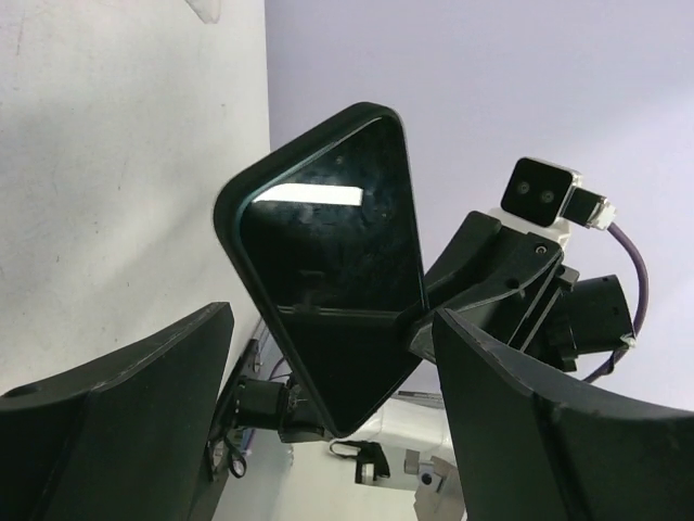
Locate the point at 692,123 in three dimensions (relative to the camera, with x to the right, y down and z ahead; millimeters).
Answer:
(531, -217, 644)

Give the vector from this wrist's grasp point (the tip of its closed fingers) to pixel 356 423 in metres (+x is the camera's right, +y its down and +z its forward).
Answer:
(0.011, 0.060, 0.059)

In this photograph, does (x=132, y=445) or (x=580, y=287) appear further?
(x=580, y=287)

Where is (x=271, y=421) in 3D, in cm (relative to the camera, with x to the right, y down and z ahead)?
(-9.2, 19.6, 53.5)

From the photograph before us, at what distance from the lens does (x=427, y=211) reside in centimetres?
73.5

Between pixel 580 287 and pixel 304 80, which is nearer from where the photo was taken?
pixel 580 287

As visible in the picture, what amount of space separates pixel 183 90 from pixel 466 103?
1.462ft

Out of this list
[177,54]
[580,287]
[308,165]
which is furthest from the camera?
[177,54]

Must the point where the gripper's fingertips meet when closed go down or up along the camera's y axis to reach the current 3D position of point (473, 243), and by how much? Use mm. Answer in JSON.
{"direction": "up", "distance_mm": 31}

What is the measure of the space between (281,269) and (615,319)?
24.3 cm

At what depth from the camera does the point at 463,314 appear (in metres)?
0.22

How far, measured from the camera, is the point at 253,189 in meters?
0.12

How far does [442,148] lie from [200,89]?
1.352ft

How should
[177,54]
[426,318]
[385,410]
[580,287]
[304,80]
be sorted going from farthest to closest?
[304,80]
[385,410]
[177,54]
[580,287]
[426,318]

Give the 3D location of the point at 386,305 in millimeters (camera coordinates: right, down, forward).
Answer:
(18, 17, 183)

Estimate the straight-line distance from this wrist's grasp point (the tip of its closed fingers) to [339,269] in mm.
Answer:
17

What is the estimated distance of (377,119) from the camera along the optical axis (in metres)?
0.13

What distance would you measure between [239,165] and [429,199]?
341mm

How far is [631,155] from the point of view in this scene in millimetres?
672

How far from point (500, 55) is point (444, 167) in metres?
0.18

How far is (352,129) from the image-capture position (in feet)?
0.42

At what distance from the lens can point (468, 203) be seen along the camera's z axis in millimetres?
724

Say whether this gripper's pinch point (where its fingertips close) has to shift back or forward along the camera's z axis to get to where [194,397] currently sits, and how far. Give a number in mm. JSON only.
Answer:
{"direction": "back", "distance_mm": 33}

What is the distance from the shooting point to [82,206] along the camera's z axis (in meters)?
0.25

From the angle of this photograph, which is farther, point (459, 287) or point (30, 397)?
point (459, 287)

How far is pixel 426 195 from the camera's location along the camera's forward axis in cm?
72.3

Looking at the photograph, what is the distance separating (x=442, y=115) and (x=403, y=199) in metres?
0.56
